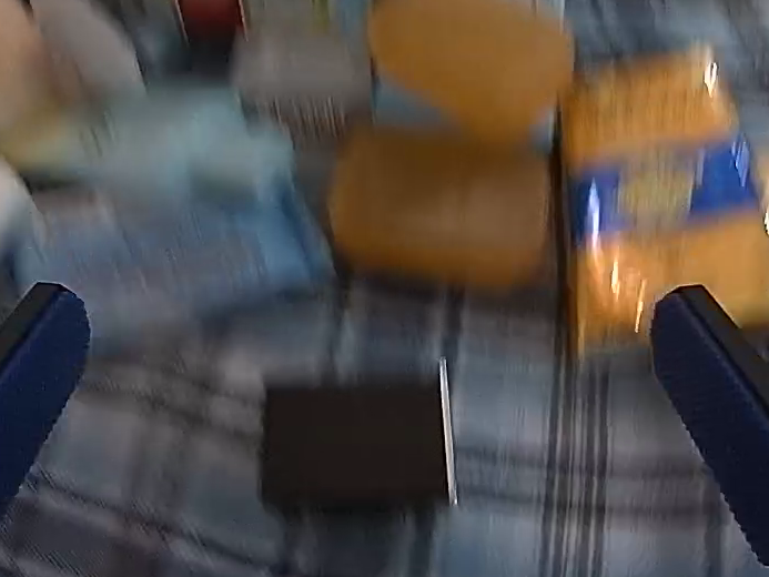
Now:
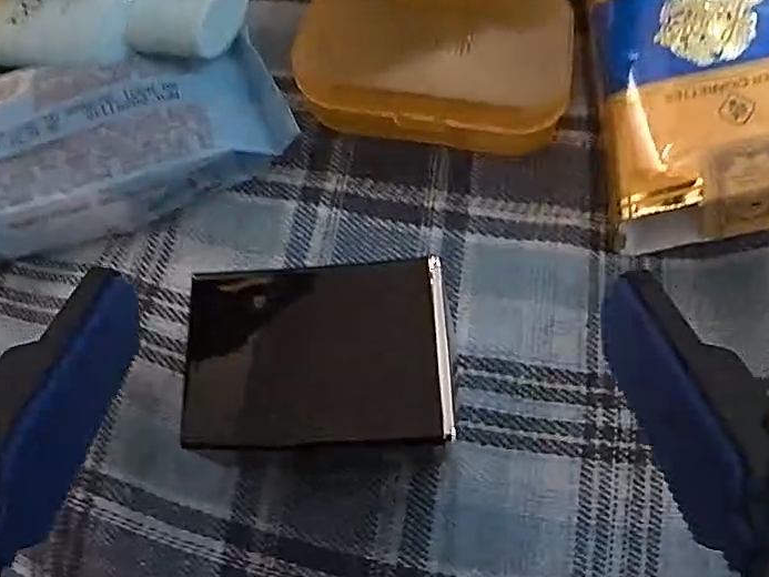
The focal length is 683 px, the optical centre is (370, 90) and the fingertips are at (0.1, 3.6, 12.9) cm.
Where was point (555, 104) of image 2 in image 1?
[533, 250]
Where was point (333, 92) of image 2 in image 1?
[359, 235]
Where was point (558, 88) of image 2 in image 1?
[536, 237]
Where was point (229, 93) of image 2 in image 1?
[278, 231]
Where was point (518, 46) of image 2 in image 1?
[506, 202]
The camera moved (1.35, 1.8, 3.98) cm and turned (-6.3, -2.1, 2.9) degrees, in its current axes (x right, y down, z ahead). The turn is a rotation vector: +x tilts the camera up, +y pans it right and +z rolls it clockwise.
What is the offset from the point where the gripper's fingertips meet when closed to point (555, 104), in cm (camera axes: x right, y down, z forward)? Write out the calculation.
Match in image 1: (533, 250)
Lens distortion: too large to triangulate
Depth by eye ≈ 13.5 cm
Right of the camera = (x − centre x) × depth ÷ focal length = (555 − 370) × 13.5 ÷ 683 = 3.7 cm
Down from the camera = (y − centre y) × depth ÷ focal length = (104 − 90) × 13.5 ÷ 683 = 0.3 cm
Offset = (right, down, depth) − fingertips = (3.7, 0.3, 13.5) − (0.1, 3.6, 12.9) = (3.6, -3.3, 0.6) cm
Between the fingers? no
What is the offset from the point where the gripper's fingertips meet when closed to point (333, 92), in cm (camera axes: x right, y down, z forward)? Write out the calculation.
Match in image 1: (359, 235)
Lens distortion: small
With the camera's turn undone = (359, 235) rotated by (6.3, 2.1, -2.9) degrees = (389, 158)
Parallax in y = 158 − 92 = 66 px
Pixels from centre = 158 − 90 = 68 px
Depth = (focal length × move down − pixels from centre × move ahead) ÷ parallax = (683 × 1.8 − 68 × 3.98) ÷ 66 = (1229.4 − 270.64) ÷ 66 = 958.76 ÷ 66 = 14.5 cm
Right of the camera = (x − centre x) × depth ÷ focal length = (333 − 370) × 14.5 ÷ 683 = -0.8 cm
Down from the camera = (y − centre y) × depth ÷ focal length = (92 − 90) × 14.5 ÷ 683 = 0.0 cm
Offset = (right, down, depth) − fingertips = (-0.8, 0.0, 14.5) − (0.1, 3.6, 12.9) = (-0.9, -3.6, 1.6) cm
Between the fingers? no
